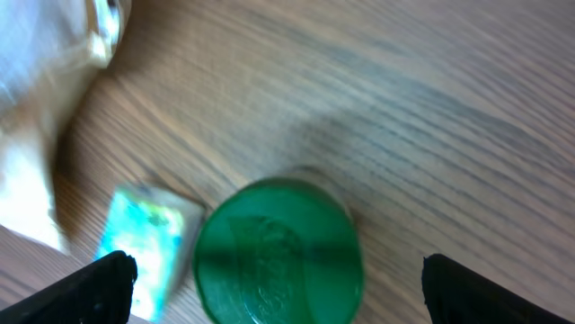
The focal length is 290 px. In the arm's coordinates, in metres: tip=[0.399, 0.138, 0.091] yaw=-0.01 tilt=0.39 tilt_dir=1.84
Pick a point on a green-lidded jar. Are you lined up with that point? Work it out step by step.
Green-lidded jar: at (278, 268)
Spot straight below the gripper: (288, 253)
Error right in the image ~ -0.003 m
Error up in the image ~ -0.005 m
Image right, in the arm's axes = (cos(yaw), sin(yaw)) = (cos(-0.01), sin(-0.01)) = (1.000, -0.010)
Image up, in the arm's axes = (-sin(yaw), cos(yaw)) = (0.010, 1.000)
Move = error right * image right + error up * image up = -0.003 * (1.000, -0.010) + (-0.005) * (0.010, 1.000) = (-0.003, -0.005) m
New position = tip + move = (0.399, 0.138) + (-0.003, -0.005) = (0.396, 0.133) m
Length of the move = sqrt((-0.003)**2 + (-0.005)**2) = 0.006 m
Lined up (within 0.02 m)? 0.006 < 0.02, so yes
